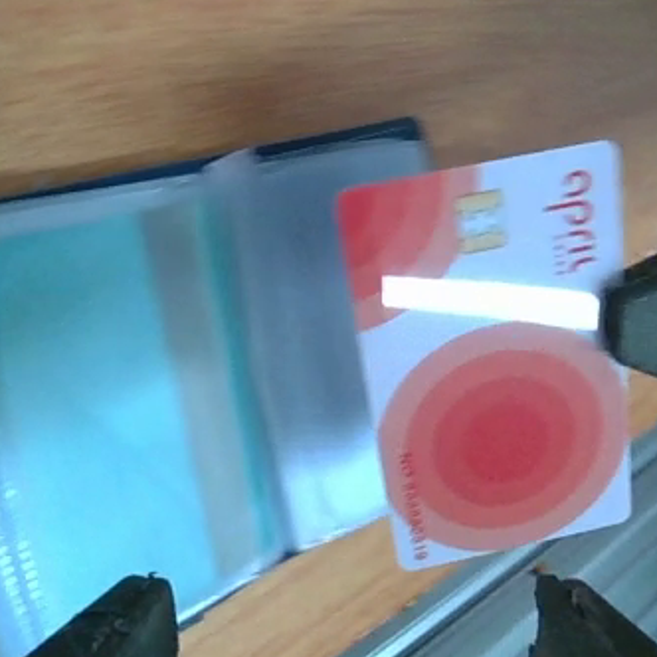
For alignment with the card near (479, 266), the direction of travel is right.
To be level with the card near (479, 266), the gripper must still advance 6.9 cm.
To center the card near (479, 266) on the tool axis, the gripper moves 2.3 cm right and 2.1 cm up.
